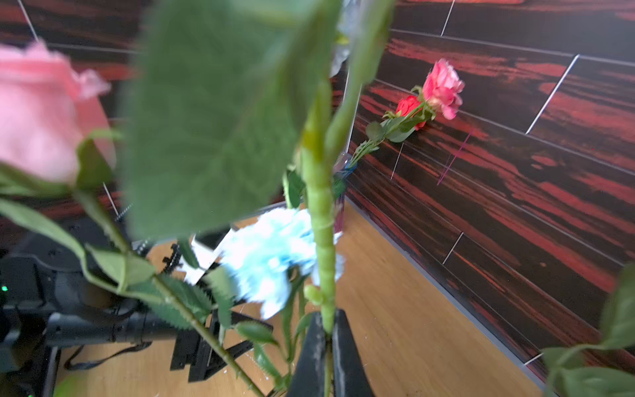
<question>Quick one: depth of the spot at pixel [353, 303], in centimetres?</question>
<answer>about 50.6cm</answer>
<question>Quick one: depth of the spot at pixel [403, 382], in centimetres?</question>
<answer>about 40.1cm</answer>
<question>Quick one: depth of the spot at pixel [480, 277], in centimetres?</question>
<answer>about 50.8cm</answer>
<question>Quick one: depth of the spot at pixel [536, 349], in centimetres?</question>
<answer>about 44.5cm</answer>
